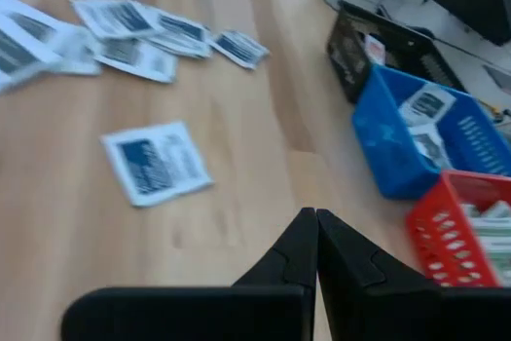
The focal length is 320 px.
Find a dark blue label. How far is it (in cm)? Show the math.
Pixel: (145, 165)
Endpoints: (129, 172), (161, 159)
Span in the image = √((161 − 129)² + (172 − 159)²) = 35 px
Actual span ≈ 1.9 cm
Distance from the camera = focal length × actual span / span in the image = 320 × 1.9 / 35 = 17.4 cm
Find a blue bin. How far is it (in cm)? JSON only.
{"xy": [481, 154], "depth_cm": 32.5}
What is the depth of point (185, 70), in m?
0.248
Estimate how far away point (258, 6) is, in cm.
36.0
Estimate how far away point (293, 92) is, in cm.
29.8
